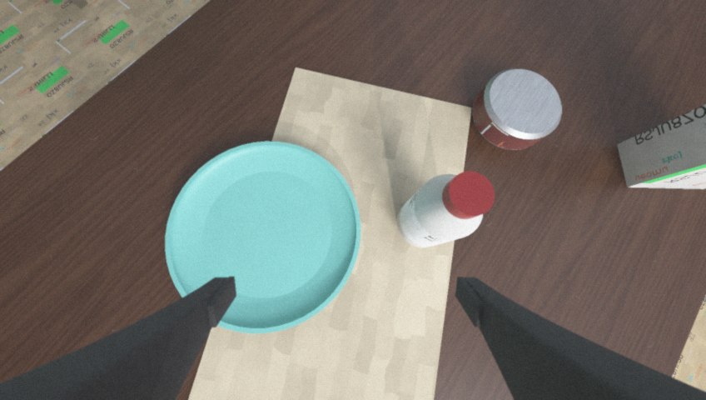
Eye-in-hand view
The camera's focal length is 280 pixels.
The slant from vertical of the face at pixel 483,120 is 0 deg.
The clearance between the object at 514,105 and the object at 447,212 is 3.9 inches.
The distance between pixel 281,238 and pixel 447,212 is 6.4 inches.
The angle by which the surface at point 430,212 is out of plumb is 29 deg.
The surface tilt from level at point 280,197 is 0 deg.
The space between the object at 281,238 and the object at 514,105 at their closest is 6.4 inches.
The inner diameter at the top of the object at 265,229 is 6.8 inches.
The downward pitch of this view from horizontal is 76 deg.
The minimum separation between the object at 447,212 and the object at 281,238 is 1.5 inches.
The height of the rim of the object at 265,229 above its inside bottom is 0.5 inches.
